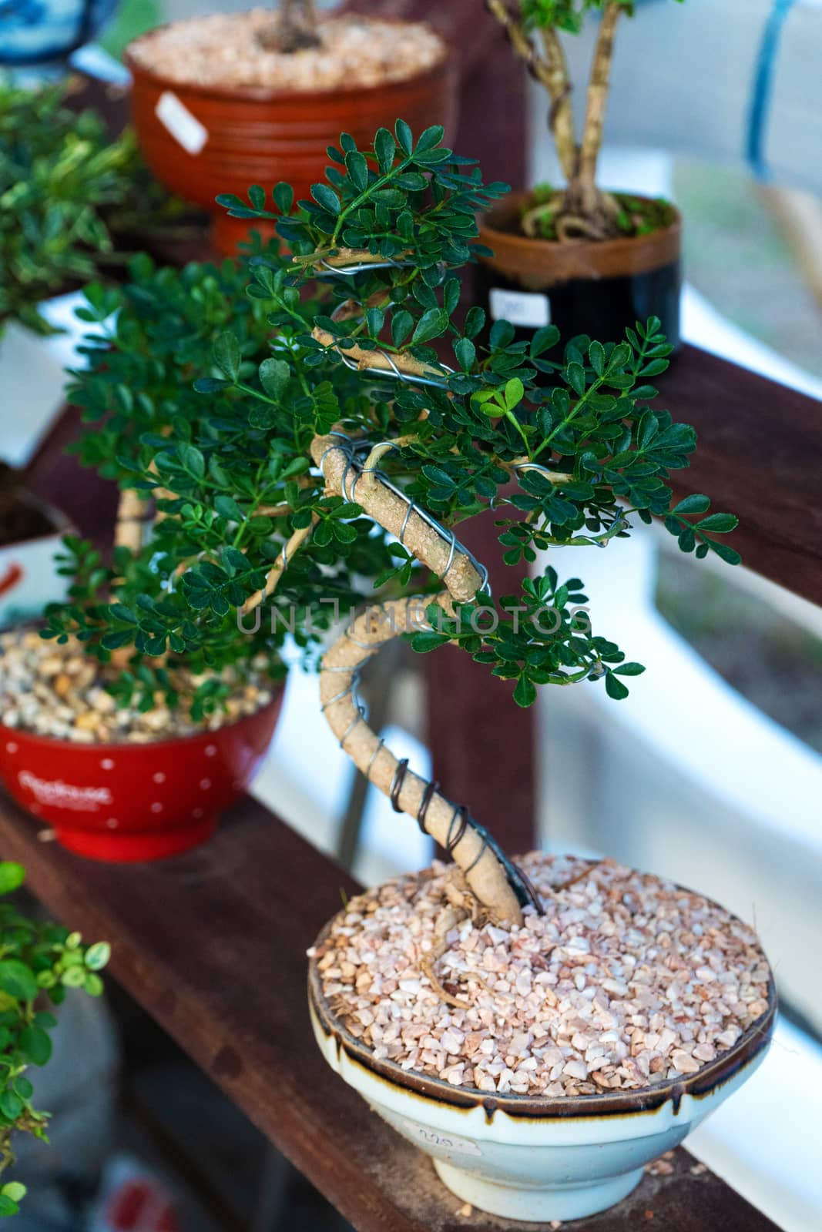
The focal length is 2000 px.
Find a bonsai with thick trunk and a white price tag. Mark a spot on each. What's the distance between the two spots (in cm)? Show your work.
Bonsai with thick trunk: pixel (384, 466), depth: about 74.7 cm
White price tag: pixel (440, 1139), depth: about 72.8 cm
Gap in the image plane: about 24.7 cm
Depth gap = 74.7 - 72.8 = 1.9 cm
Distance = sqrt(gap in the image plane^2 + depth gap^2) = sqrt(24.7^2 + 1.9^2) = 24.8 cm
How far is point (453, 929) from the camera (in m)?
0.77
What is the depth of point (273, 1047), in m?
0.86
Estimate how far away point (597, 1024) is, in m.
0.72
